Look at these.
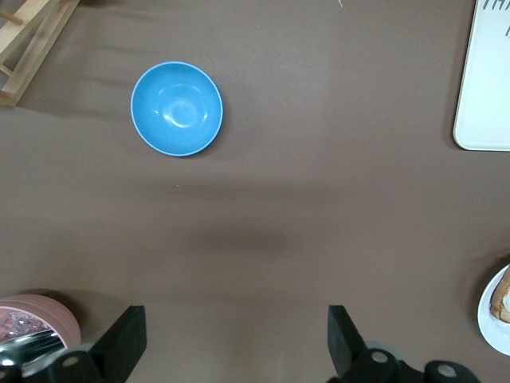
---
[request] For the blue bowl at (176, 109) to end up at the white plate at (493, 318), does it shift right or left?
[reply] right
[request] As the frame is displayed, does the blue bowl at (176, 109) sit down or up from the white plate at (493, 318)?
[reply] up
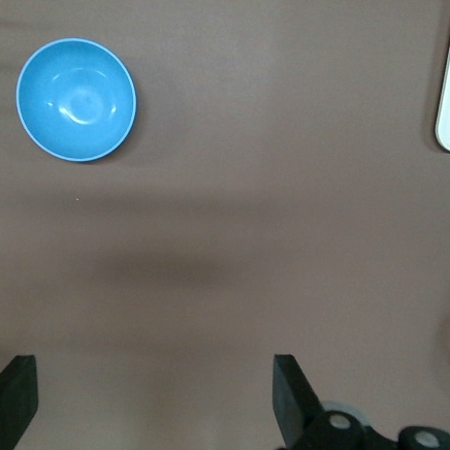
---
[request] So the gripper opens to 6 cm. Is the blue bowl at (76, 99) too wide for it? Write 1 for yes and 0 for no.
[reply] 1
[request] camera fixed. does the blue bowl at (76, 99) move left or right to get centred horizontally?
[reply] right
